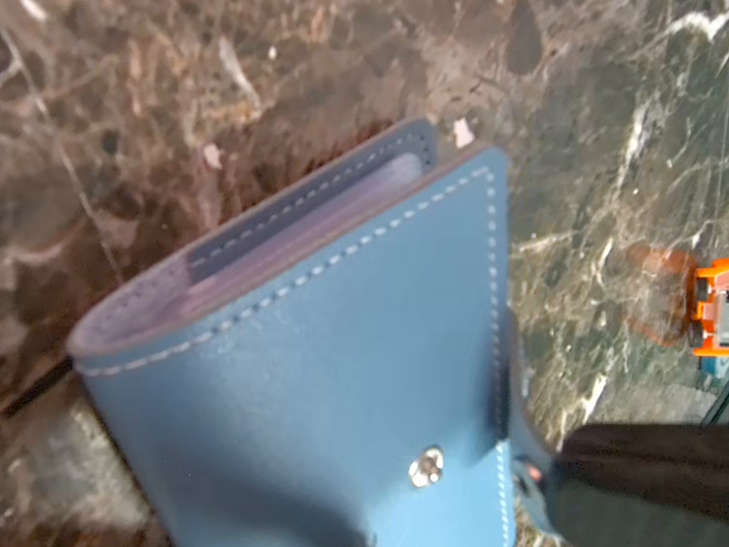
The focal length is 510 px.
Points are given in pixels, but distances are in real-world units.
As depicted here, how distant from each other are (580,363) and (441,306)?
5.02 inches

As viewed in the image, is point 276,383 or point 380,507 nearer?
point 276,383

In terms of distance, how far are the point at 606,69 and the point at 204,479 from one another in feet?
0.533

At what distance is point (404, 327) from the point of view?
88 millimetres

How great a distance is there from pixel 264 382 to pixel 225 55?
4.8 cm

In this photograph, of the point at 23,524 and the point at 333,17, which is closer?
the point at 23,524

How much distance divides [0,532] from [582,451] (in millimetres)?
93

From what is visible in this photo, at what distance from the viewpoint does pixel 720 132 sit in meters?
0.258

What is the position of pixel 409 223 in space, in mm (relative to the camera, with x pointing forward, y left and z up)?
(83, -6, 7)

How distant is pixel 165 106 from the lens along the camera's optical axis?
0.073m

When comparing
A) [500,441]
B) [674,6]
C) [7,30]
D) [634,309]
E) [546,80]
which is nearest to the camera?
[7,30]

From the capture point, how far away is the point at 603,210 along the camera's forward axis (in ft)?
0.620

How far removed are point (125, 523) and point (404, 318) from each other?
5.8cm

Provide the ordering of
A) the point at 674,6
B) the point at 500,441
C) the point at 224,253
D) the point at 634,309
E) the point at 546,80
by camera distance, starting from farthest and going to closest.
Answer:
the point at 634,309
the point at 674,6
the point at 546,80
the point at 500,441
the point at 224,253

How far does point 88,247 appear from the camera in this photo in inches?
2.68

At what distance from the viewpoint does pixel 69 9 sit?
62mm

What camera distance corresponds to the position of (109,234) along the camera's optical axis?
7.0 centimetres

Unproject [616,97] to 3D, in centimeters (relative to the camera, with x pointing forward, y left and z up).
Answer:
(17.9, -7.7, 5.1)

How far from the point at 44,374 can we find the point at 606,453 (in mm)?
89

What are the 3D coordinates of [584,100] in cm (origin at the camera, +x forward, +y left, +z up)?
(16.4, -6.2, 4.7)

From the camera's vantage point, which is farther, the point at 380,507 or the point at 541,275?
the point at 541,275

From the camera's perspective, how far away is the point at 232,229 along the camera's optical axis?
81 mm

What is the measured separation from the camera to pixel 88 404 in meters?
0.072
